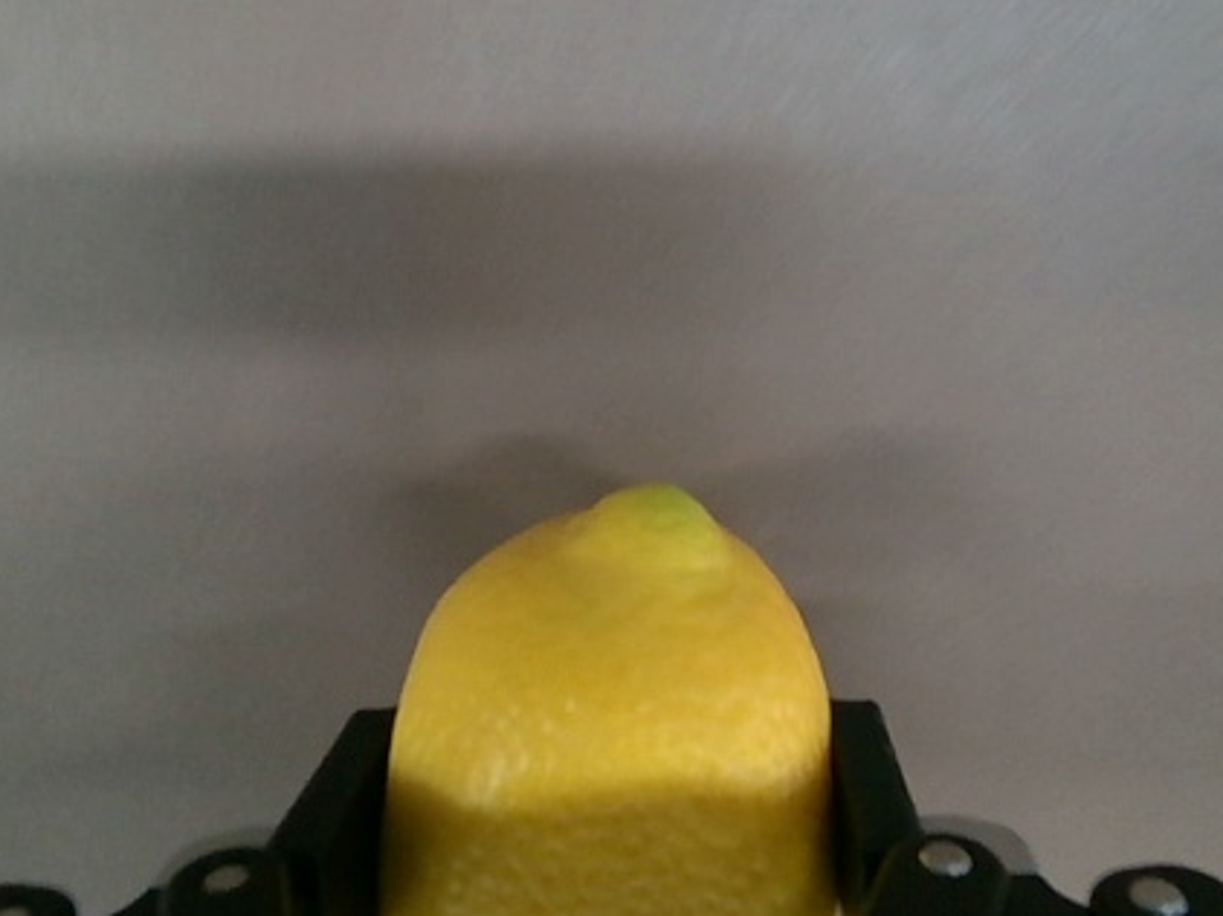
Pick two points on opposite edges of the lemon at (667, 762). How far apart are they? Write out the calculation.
True span ≈ 5.1 cm
Opposite edges: (392, 762), (827, 762)
Apparent span = 827 − 392 = 435 px
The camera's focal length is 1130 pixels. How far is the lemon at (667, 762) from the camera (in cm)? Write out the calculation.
Depth = focal length × true span ÷ apparent span = 1130 × 5.1 ÷ 435 = 13.2 cm
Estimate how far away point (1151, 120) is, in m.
0.177
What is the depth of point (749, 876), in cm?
12.4
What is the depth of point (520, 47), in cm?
17.6
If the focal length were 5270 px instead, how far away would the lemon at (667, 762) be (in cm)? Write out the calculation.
Depth = focal length × true span ÷ apparent span = 5270 × 5.1 ÷ 435 = 61.8 cm
